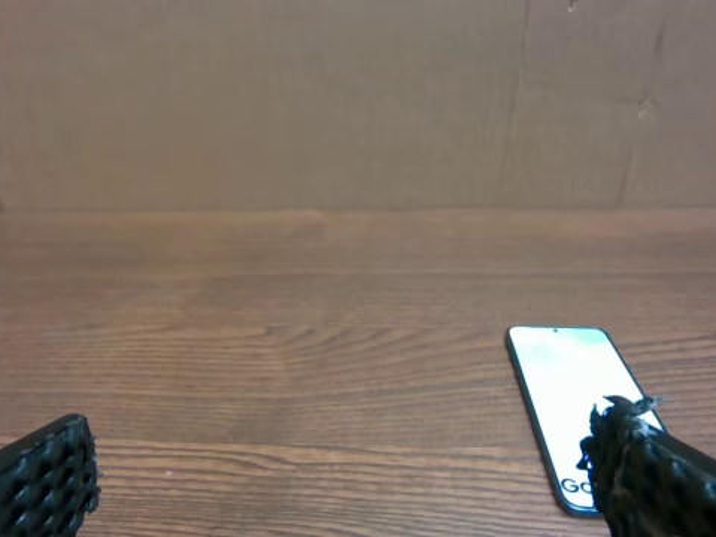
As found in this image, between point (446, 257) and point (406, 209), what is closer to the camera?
point (446, 257)

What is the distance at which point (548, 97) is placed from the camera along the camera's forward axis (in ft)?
1.842

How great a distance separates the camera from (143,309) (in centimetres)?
42.9

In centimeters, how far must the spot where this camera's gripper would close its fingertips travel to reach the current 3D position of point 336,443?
22.1

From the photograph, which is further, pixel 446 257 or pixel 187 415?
pixel 446 257

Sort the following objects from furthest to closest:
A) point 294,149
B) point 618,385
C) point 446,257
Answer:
point 294,149 > point 446,257 > point 618,385

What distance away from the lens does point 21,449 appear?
7.4 centimetres

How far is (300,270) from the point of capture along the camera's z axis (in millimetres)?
489

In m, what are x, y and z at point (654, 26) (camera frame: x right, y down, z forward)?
(0.311, -0.256, 0.526)

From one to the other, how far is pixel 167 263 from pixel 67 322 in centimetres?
12.0

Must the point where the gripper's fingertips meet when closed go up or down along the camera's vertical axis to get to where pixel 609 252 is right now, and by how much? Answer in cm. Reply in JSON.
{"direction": "up", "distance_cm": 5.0}

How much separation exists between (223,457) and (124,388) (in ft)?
0.341

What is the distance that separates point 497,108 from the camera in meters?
0.567

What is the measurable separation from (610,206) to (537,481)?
44.2cm

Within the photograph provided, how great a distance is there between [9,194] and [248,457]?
56.9 centimetres

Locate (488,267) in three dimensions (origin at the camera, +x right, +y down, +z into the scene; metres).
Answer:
(0.128, -0.001, 0.489)

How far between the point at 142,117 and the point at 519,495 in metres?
0.560

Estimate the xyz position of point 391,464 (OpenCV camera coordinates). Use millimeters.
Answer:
(19, 116, 289)

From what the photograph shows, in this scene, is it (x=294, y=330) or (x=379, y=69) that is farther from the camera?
(x=379, y=69)

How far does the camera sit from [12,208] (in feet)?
2.091

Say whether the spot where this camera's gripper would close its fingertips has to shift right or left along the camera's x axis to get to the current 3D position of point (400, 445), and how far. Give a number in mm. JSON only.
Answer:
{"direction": "right", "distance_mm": 33}

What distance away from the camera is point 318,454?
294mm

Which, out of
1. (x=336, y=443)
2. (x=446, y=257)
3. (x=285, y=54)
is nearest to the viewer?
(x=336, y=443)

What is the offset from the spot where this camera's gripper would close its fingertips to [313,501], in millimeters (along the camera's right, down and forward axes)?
(-18, 96, 173)

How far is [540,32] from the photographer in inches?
20.84

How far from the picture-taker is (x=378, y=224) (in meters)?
0.580

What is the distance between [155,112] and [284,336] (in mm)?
355
